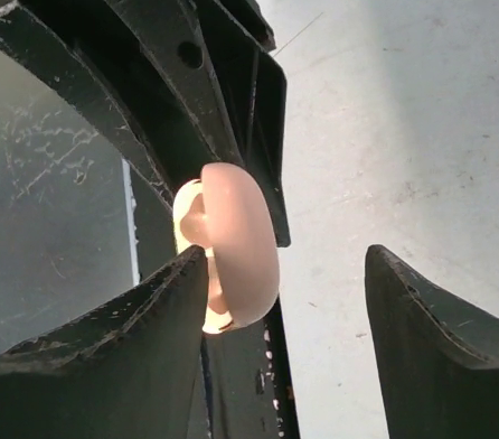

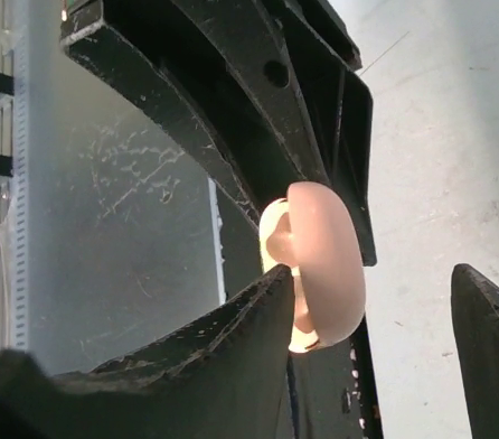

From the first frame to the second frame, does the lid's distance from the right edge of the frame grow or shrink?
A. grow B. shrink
B.
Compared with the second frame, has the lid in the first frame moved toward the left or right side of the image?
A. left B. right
A.
